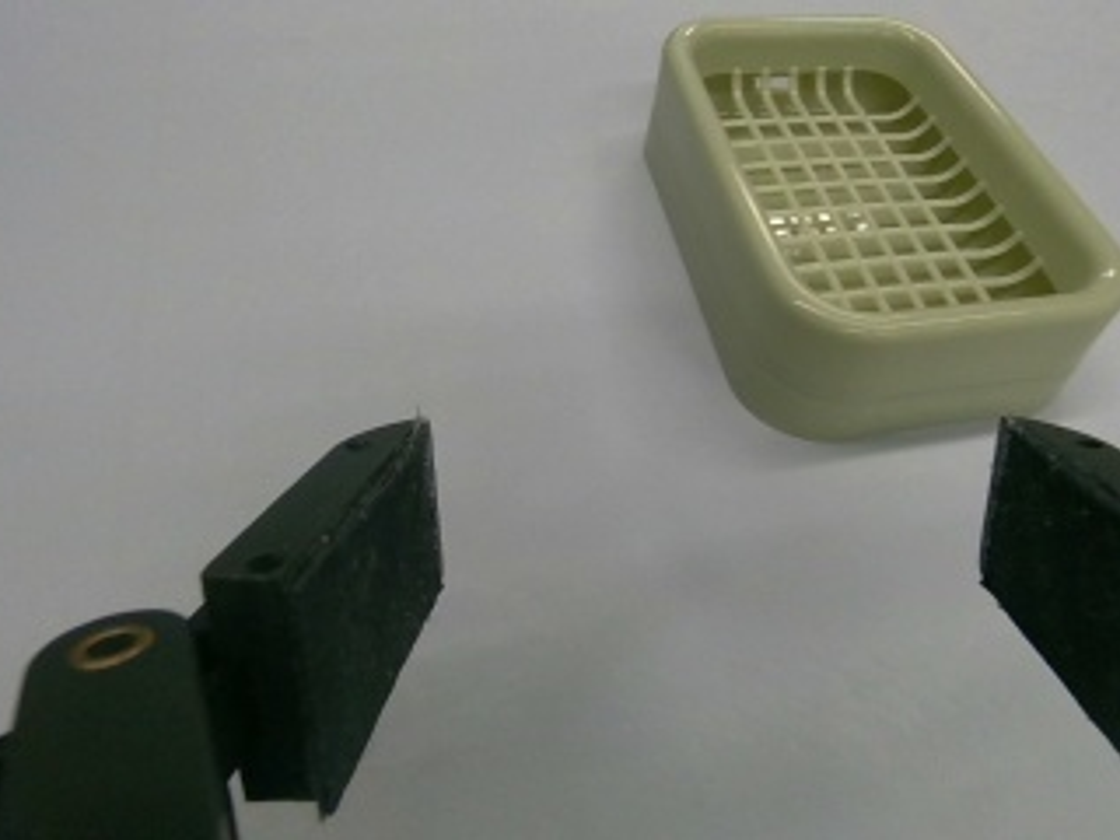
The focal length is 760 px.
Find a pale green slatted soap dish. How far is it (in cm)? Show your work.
Location: (908, 267)
Edge pixels: (681, 243), (1066, 187)
Size in the image = sqrt((1066 - 681)**2 + (243 - 187)**2) = 389 px
Actual size ~ 9.2 cm
Depth = focal length * actual size / size in the image = 760 * 9.2 / 389 = 18.0 cm
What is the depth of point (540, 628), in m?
0.140
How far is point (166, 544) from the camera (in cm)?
14.3
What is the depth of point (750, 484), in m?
0.162
